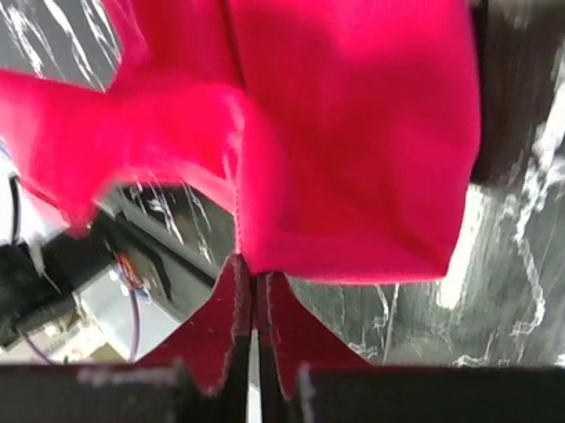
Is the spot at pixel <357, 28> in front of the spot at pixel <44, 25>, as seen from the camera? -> yep
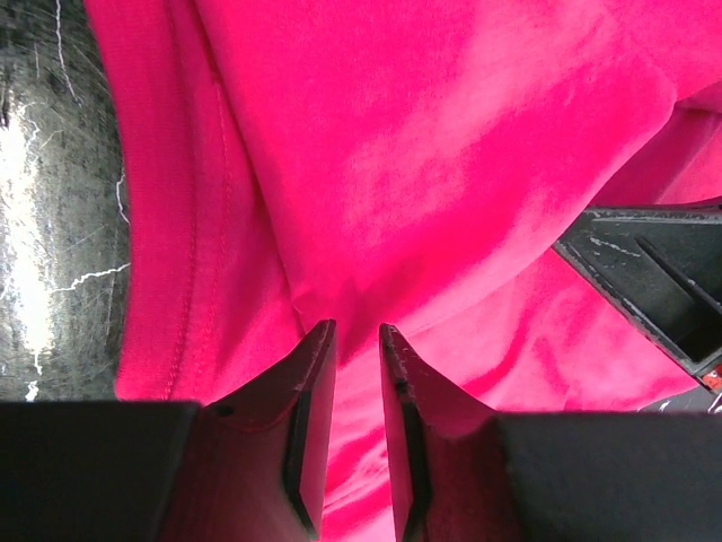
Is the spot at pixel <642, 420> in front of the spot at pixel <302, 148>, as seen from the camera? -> yep
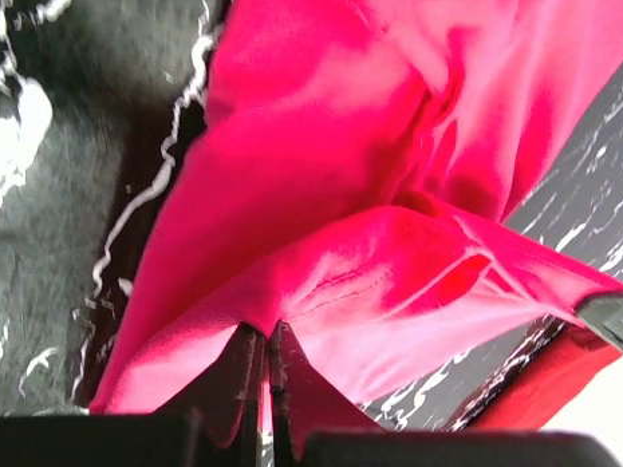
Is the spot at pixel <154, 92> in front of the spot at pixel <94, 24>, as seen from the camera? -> nope
